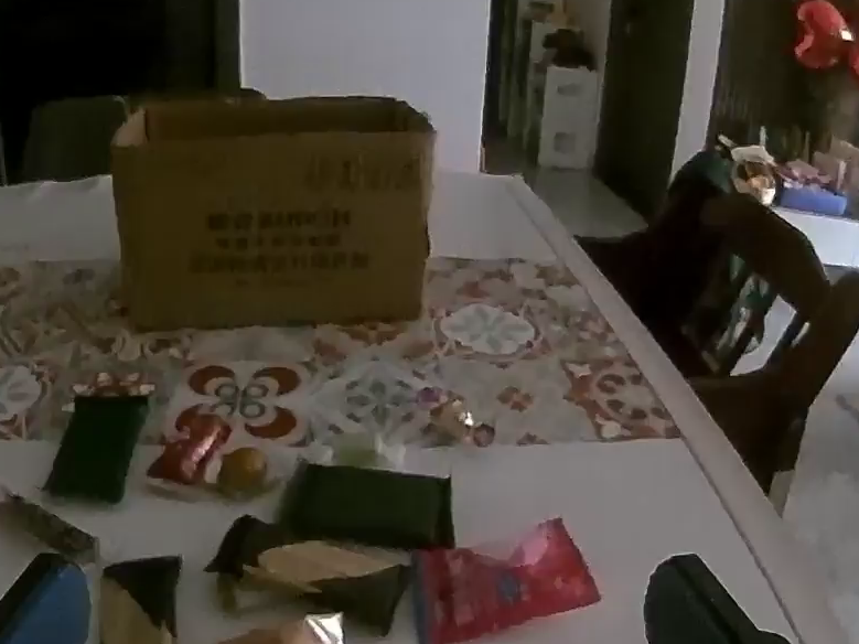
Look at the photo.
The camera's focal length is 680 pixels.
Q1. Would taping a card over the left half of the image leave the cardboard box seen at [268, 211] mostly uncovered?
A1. No.

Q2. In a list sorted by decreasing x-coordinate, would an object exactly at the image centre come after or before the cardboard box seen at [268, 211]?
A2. Before.

